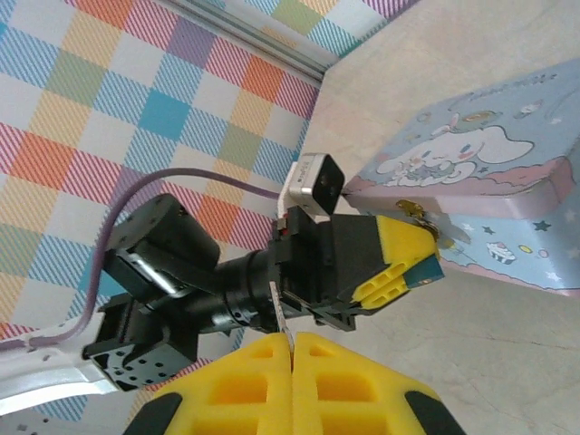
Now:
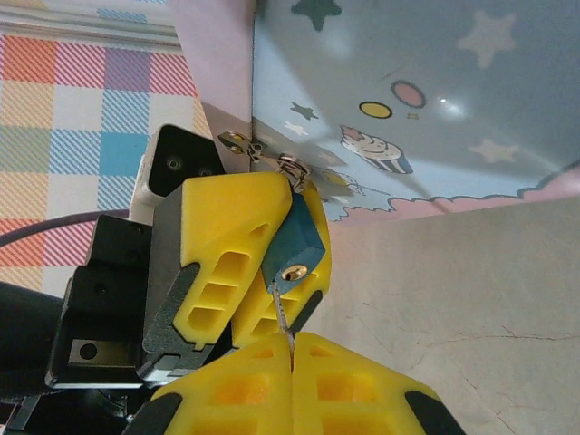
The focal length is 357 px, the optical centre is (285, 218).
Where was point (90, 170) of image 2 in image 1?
[130, 119]
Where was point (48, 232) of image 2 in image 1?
[74, 161]
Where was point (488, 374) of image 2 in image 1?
[468, 357]
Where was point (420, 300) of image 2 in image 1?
[428, 308]
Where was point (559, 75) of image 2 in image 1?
out of view
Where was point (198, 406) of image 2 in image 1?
on the gripper
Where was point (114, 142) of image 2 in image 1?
[160, 102]
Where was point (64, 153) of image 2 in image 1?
[112, 95]
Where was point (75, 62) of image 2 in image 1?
[148, 18]
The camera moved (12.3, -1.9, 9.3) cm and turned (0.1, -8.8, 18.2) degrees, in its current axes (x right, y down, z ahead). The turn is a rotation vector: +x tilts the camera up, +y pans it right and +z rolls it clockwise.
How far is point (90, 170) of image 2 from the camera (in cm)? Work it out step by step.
Match in image 1: (130, 119)
Lens distortion: small
With the camera's turn undone = (130, 119) rotated by (-0.1, 8.8, -18.2) degrees = (170, 167)
Shift in x = 170 - 90 = 80 px
Pixels from centre = 170 - 285 = -115 px
Depth = (focal length × move right - pixels from centre × move ahead) / shift = (357 × 12.3 - (-115) × 9.3) / 80 = (4391.1 - (-1069.5)) / 80 = 5460.6 / 80 = 68.3 cm
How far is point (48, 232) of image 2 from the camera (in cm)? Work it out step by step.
Match in image 1: (74, 161)
Lens distortion: small
With the camera's turn undone = (74, 161) rotated by (-0.1, 8.8, -18.2) degrees = (135, 221)
Shift in x = 135 - 48 = 87 px
Pixels from centre = 135 - 285 = -150 px
Depth = (focal length × move right - pixels from centre × move ahead) / shift = (357 × 12.3 - (-150) × 9.3) / 87 = (4391.1 - (-1395)) / 87 = 5786.1 / 87 = 66.5 cm
